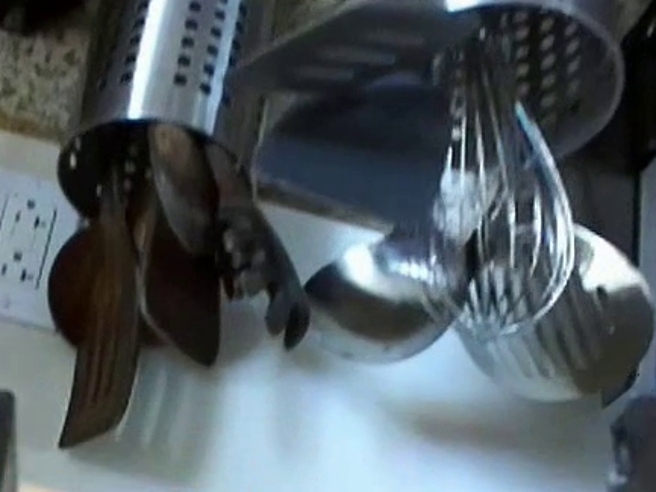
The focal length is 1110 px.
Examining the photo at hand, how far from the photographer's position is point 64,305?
63.8 centimetres

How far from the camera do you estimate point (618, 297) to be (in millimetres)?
589

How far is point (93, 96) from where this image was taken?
647 millimetres

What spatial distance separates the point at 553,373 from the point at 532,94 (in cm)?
14.7

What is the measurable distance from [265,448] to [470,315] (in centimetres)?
14.9

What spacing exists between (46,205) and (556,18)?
1.087ft

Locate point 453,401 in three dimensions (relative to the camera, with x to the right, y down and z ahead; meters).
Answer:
(0.079, 0.102, 0.740)

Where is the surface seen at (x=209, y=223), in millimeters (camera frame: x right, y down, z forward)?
(-62, -12, 583)

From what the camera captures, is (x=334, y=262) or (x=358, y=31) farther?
(x=334, y=262)

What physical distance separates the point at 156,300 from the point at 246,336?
0.169m

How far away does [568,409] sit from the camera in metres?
0.763

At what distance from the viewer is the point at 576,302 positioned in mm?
593

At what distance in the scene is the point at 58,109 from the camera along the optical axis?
749 mm

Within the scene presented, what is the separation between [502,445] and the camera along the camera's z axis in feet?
2.411

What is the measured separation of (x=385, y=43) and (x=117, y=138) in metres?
0.208

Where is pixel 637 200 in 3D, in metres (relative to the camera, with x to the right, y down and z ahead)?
(0.177, -0.025, 0.709)

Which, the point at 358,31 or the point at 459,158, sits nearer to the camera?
the point at 358,31

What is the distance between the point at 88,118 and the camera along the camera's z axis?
638 mm

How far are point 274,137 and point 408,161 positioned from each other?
0.197ft

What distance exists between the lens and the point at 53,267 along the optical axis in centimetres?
64.8
